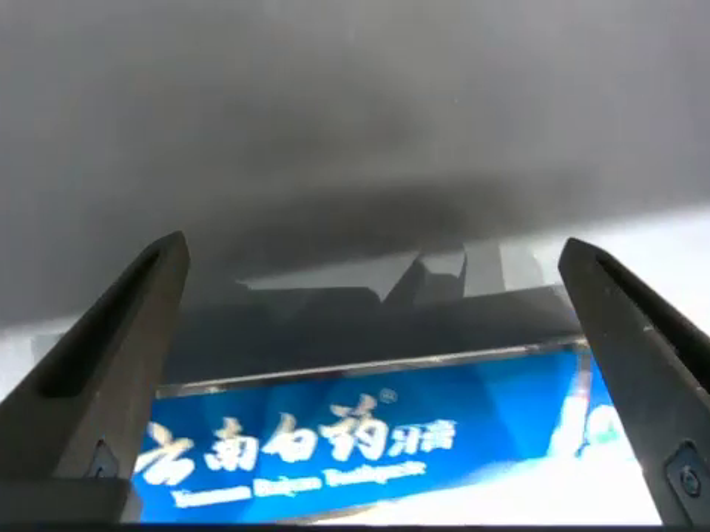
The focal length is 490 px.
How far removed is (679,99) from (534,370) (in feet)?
0.44

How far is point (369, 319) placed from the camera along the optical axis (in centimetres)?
16.5

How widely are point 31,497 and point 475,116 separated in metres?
0.17

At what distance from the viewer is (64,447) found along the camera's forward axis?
0.220 ft

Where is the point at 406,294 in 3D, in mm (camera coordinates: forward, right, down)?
(168, 18, 10)

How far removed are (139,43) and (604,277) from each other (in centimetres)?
16.5

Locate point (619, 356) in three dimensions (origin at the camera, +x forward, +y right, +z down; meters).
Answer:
(0.102, 0.055, 0.019)

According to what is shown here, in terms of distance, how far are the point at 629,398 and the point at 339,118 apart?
125 millimetres

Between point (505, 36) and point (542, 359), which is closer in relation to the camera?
point (542, 359)

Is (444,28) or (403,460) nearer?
(403,460)

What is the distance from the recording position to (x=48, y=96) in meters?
0.16

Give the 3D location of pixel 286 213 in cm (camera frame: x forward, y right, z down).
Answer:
(16.5, -2.3, -1.8)

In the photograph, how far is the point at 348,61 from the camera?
178mm

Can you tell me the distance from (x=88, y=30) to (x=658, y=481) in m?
0.21

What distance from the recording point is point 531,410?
13.6cm

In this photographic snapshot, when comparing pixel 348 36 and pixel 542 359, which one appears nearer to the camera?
pixel 542 359

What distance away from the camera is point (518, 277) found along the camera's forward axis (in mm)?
172

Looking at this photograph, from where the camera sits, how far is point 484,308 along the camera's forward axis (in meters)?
0.17

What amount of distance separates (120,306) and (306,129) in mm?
98

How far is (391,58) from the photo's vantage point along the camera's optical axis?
0.18 metres

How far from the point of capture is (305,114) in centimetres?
17.2
